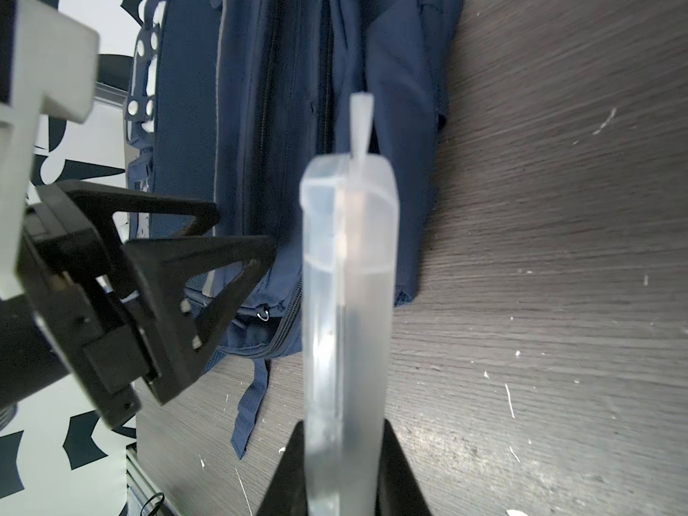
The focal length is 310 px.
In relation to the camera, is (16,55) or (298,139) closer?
(16,55)

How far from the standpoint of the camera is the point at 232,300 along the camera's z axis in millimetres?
150

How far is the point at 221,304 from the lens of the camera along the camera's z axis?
0.146 meters

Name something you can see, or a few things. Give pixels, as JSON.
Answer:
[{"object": "long translucent plastic case", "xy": [346, 266]}]

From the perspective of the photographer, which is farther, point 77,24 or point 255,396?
point 255,396

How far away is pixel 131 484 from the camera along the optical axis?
2.149 ft

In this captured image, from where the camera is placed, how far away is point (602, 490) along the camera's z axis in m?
0.141

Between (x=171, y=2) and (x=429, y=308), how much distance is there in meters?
0.301

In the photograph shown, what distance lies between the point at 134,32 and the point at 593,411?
74.2cm

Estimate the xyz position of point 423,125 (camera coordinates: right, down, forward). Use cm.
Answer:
(4.0, -6.4, 15.8)

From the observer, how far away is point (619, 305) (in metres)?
0.137

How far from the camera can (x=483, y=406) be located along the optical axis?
0.177 metres

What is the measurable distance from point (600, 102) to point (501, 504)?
19.9 cm

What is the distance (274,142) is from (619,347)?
197mm

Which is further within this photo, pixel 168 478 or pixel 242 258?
pixel 168 478

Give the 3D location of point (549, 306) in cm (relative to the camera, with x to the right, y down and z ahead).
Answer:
(10.4, 2.3, 15.5)

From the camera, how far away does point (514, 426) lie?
0.544ft

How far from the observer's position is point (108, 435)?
0.641 metres
